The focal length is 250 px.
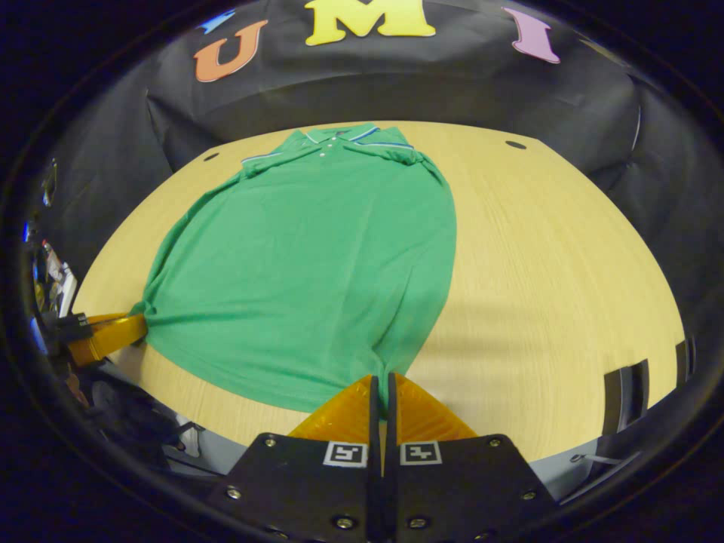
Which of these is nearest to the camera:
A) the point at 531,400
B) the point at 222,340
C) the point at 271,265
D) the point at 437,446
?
the point at 437,446

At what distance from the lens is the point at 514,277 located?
0.188 m

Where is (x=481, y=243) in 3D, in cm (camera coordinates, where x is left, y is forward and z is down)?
(-11.9, 21.9, -3.2)

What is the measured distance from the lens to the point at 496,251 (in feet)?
0.692

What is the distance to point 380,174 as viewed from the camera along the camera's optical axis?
32.3 cm

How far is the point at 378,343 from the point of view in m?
0.166

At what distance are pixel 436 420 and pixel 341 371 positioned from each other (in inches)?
3.31

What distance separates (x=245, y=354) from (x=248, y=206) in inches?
9.25

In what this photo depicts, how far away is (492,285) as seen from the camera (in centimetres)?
18.6

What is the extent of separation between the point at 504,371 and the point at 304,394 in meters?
0.144

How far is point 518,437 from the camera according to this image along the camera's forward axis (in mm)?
100

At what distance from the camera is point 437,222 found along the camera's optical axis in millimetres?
244

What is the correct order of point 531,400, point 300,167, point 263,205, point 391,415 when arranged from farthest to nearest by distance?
point 300,167
point 263,205
point 531,400
point 391,415

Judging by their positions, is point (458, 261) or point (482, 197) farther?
point (482, 197)

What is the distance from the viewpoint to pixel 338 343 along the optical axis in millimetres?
170

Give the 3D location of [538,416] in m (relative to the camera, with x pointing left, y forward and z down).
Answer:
(-0.123, 0.105, 0.118)

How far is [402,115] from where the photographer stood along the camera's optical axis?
21.75 inches

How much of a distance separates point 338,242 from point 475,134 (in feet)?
1.714

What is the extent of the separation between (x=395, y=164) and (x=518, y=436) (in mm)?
403

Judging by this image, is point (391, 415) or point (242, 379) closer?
point (391, 415)

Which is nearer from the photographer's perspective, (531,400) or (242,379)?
(531,400)

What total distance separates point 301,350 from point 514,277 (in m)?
0.196

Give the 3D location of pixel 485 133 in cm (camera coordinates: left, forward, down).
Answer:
(-31.2, 47.4, -41.6)
